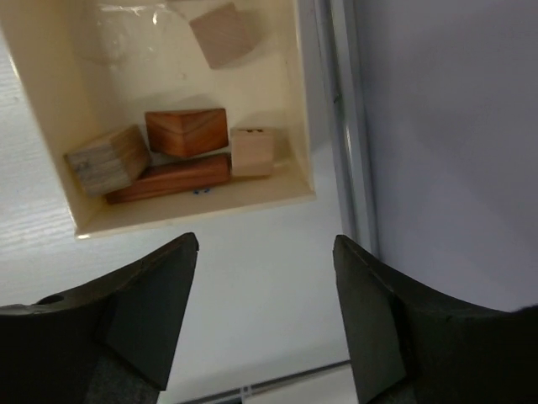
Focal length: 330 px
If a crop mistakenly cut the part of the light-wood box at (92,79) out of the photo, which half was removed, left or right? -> left
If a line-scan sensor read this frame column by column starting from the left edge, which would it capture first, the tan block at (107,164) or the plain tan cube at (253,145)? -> the tan block
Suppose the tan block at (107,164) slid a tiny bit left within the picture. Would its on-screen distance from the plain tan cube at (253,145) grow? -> yes
